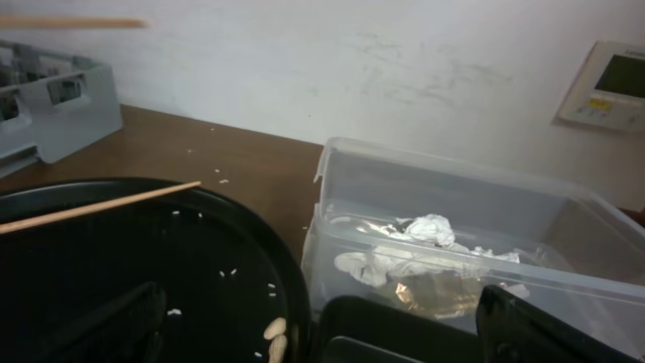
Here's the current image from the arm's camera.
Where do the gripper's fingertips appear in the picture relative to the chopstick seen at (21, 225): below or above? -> below
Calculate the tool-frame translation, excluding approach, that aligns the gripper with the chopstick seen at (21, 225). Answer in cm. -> left: 29.1 cm, then down: 10.0 cm
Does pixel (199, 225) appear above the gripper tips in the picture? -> yes
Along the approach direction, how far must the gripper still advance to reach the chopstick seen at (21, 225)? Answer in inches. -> approximately 7.7 in
